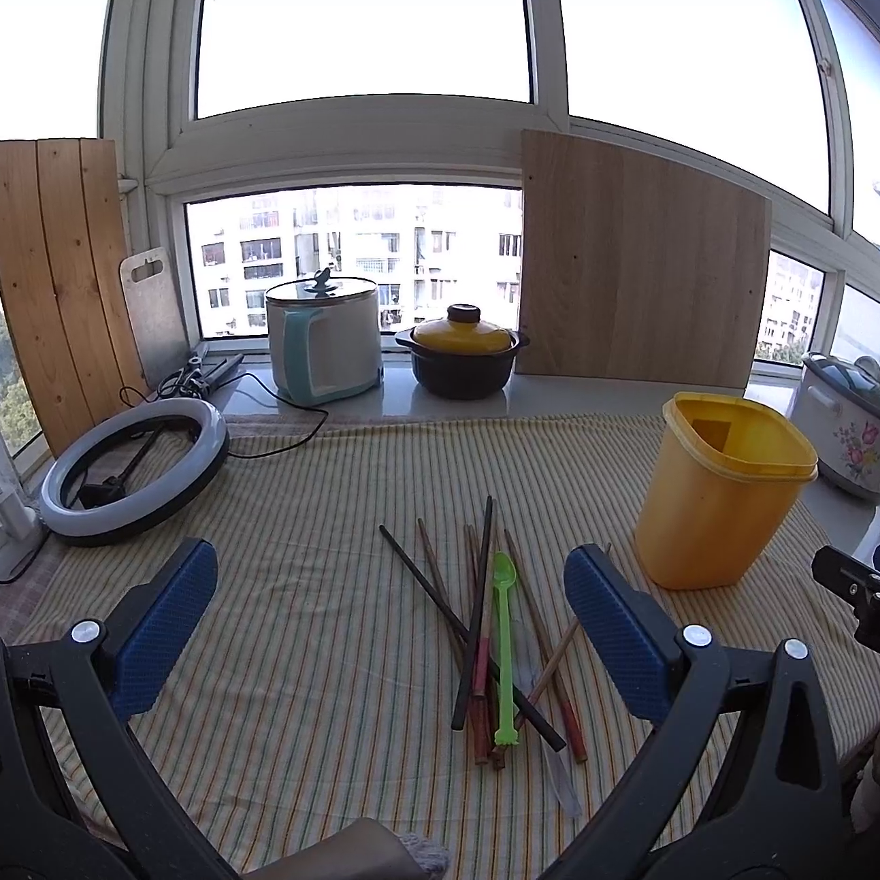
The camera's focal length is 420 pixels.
Query: Find the distance between the green plastic spoon located at <504, 577> and the camera.
Result: 30.9 cm
Query: Along whichever side is longest, how long is the yellow-lidded pot located at <459, 334>?
Result: 13.5 cm
Query: Give the 3D distance separating the striped cloth located at <300, 715> and the green plastic spoon located at <504, 577>.
Result: 18.6 cm
